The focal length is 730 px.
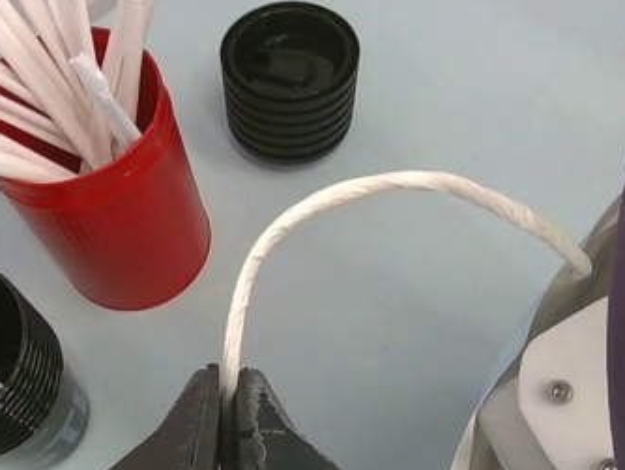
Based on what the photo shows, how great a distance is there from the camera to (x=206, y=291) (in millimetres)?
484

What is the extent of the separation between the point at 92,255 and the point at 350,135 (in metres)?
0.217

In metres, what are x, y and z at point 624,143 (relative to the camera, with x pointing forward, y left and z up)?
(0.532, -0.212, 0.061)

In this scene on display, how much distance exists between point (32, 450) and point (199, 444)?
31.7cm

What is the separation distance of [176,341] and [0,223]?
0.166 m

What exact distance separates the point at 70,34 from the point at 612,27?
0.402 metres

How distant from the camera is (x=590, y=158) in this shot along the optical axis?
0.527 metres

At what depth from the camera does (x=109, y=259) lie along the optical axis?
0.419m

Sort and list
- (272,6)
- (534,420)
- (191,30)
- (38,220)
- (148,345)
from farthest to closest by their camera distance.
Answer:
(191,30), (272,6), (148,345), (38,220), (534,420)

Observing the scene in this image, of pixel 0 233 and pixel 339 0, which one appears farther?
pixel 339 0

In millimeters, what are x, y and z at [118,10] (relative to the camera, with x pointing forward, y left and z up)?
(374, 99, 114)

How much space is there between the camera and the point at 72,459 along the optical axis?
0.430m

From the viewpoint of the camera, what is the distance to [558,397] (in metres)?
0.170

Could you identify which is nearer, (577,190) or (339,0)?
(577,190)

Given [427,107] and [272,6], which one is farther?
[427,107]

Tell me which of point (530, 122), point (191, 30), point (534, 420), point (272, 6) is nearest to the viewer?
point (534, 420)

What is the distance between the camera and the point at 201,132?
548mm

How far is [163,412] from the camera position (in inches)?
17.48

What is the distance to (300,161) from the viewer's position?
51.8 cm

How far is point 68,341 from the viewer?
46.8 centimetres

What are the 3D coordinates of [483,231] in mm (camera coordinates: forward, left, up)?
(501, -112, 1)

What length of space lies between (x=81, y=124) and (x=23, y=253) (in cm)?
13.3

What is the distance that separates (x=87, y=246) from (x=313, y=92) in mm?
171
